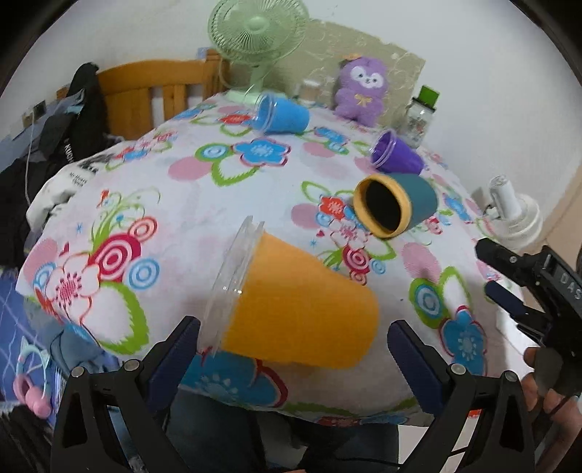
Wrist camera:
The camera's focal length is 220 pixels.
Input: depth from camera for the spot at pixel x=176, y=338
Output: Approx. 82 millimeters.
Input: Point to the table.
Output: x=204, y=203
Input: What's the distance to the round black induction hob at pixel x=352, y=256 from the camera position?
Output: Not in view.
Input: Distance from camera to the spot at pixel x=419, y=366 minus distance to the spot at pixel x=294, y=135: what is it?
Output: Approx. -278 millimeters.
